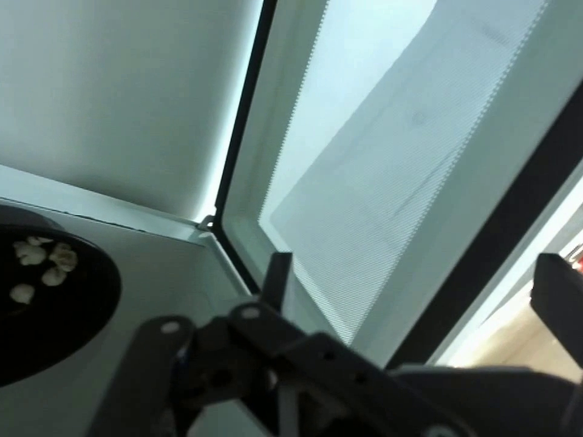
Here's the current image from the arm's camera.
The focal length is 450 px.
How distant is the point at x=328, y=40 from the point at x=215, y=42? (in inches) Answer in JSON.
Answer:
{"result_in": 4.5}
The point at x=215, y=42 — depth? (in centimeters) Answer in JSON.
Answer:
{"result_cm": 39.0}
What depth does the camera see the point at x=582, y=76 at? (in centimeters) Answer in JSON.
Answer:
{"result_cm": 18.2}
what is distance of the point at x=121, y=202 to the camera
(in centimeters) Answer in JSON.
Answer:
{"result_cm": 42.6}
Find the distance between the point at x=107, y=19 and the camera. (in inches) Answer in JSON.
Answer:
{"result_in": 13.4}
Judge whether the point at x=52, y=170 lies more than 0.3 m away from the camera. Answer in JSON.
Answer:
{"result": true}
